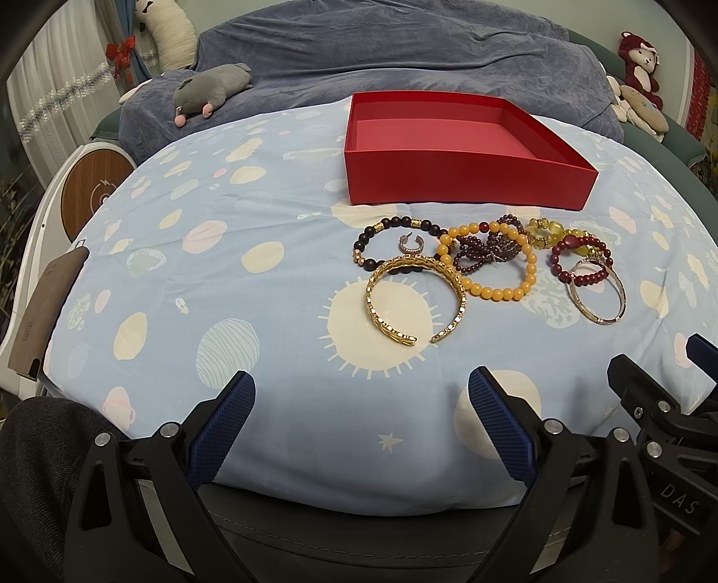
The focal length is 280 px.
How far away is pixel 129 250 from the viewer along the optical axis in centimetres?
23.5

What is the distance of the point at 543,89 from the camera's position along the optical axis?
0.725 m

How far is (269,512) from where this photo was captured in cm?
10.3

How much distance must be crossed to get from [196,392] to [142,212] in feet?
0.998

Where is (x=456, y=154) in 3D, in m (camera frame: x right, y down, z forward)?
(0.073, -0.104, 0.182)

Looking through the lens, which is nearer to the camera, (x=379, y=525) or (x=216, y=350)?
(x=379, y=525)

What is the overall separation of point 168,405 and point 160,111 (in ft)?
4.183

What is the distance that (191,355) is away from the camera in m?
0.153

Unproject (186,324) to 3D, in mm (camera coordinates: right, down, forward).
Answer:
(-124, 23, 169)

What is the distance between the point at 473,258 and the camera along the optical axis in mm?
169

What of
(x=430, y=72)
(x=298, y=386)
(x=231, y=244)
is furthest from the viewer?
(x=430, y=72)

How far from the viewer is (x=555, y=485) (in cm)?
4.1

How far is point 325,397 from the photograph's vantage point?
0.134 metres

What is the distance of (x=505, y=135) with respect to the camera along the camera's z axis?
318mm

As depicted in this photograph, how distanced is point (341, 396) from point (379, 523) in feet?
0.234

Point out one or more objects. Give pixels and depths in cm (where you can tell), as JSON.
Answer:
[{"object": "grey plush toy", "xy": [210, 90], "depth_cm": 75.1}, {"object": "dark bead bracelet", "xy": [390, 242]}, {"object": "yellow bead bracelet", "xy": [491, 263]}, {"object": "open red box", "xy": [466, 180], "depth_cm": 20.0}, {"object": "gold cuff", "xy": [415, 298], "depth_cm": 16.6}]

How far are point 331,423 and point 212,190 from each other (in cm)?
29.0
